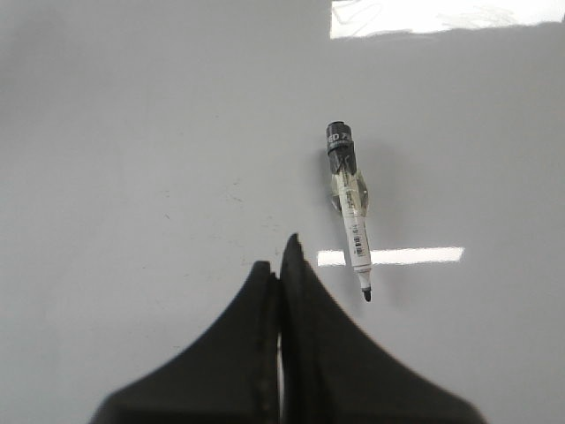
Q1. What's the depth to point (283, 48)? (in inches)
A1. 14.9 in

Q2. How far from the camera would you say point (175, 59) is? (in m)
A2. 0.379 m

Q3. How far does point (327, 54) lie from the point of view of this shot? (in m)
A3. 0.378 m

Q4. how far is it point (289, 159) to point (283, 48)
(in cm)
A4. 10.1 cm

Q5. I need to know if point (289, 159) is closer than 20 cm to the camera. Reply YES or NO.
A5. NO

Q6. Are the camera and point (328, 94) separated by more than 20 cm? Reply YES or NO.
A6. YES

